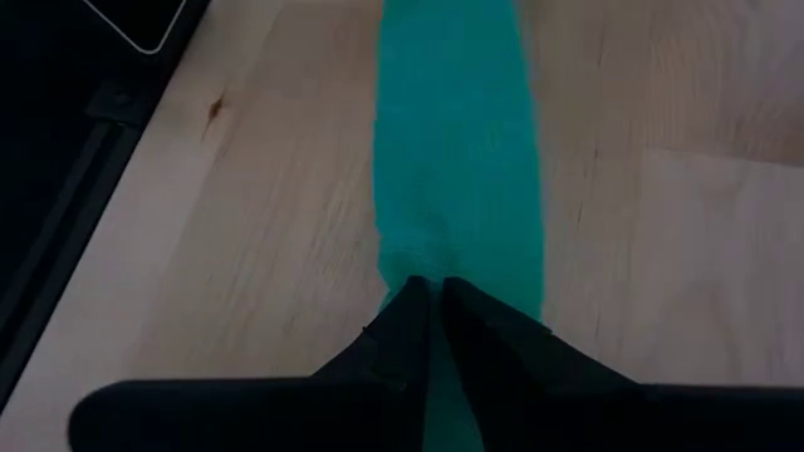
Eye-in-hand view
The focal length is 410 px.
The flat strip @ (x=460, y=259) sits 1.4 cm from the gripper's fingertips.
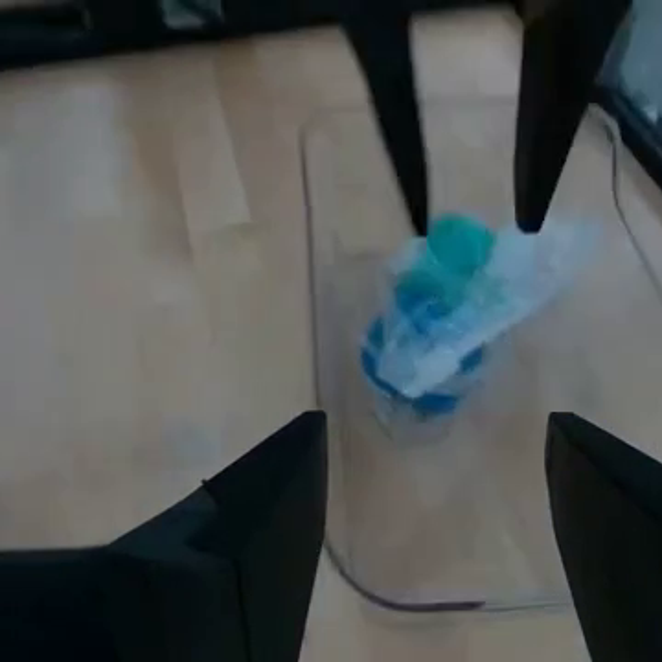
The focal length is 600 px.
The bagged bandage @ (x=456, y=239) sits 21.8 cm from the gripper's fingertips.
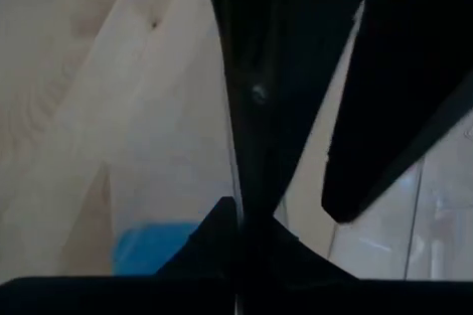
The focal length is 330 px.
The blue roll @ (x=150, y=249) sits 14.2 cm from the gripper's fingertips.
